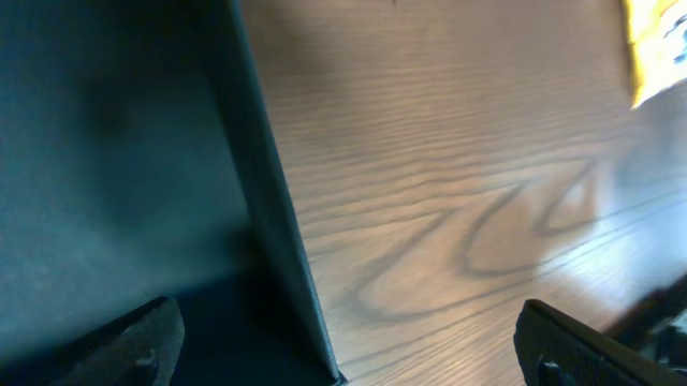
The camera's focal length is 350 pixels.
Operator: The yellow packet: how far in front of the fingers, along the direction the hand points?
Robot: approx. 0.281 metres
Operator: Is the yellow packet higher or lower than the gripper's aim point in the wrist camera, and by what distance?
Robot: 0.039 metres up
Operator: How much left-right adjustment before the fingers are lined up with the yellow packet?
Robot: 0.305 metres to the right
